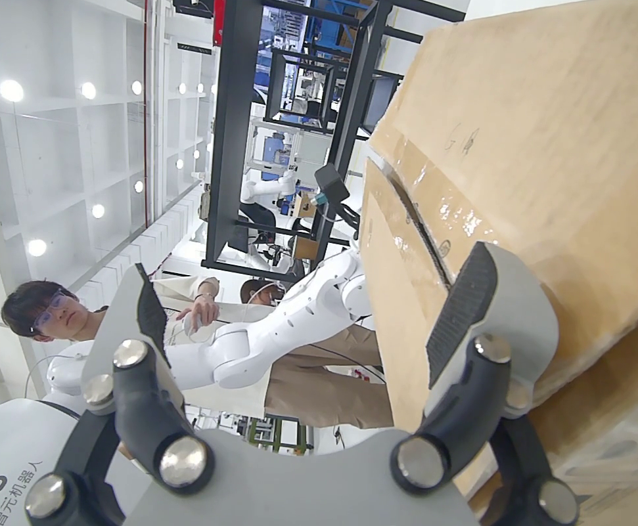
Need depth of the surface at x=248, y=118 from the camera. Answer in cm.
93.2 cm

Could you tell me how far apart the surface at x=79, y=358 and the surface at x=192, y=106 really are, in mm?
6348 mm

